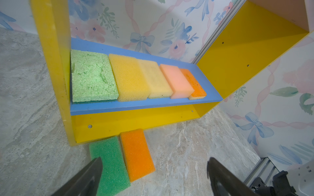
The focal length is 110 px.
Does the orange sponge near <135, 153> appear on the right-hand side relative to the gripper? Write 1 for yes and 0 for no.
0
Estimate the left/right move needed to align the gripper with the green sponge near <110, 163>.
Left 10cm
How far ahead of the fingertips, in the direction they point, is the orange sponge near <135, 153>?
15cm
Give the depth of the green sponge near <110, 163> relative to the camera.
26cm
